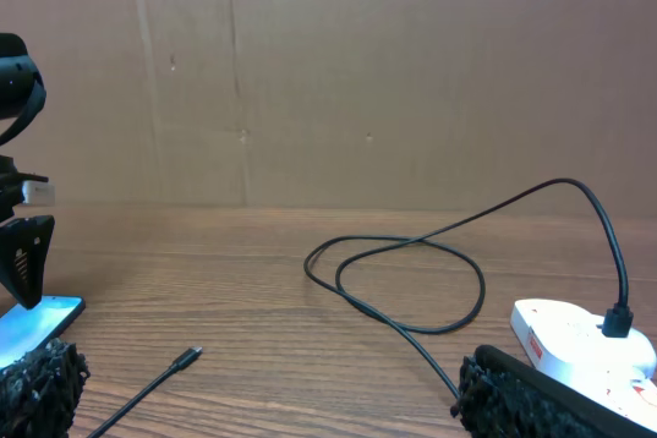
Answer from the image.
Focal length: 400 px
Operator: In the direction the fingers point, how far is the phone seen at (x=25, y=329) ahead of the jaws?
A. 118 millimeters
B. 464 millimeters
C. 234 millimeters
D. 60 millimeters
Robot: C. 234 millimeters
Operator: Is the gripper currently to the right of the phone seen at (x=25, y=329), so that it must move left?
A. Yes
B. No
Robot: A. Yes
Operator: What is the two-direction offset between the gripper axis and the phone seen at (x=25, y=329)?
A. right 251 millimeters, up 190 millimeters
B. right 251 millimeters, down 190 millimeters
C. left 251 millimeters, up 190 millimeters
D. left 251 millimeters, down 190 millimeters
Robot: D. left 251 millimeters, down 190 millimeters
